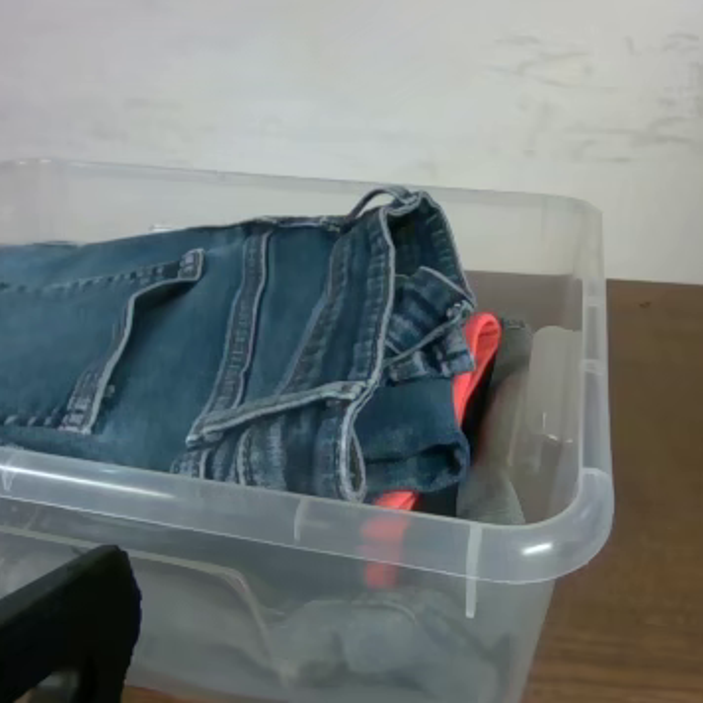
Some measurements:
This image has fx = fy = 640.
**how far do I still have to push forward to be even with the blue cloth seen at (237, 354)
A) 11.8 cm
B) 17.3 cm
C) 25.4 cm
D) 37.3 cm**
B) 17.3 cm

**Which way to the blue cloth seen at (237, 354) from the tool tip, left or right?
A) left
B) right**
A) left

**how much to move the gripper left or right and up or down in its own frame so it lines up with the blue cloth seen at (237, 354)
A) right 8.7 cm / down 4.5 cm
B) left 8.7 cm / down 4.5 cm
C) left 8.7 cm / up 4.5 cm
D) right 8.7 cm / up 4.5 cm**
B) left 8.7 cm / down 4.5 cm

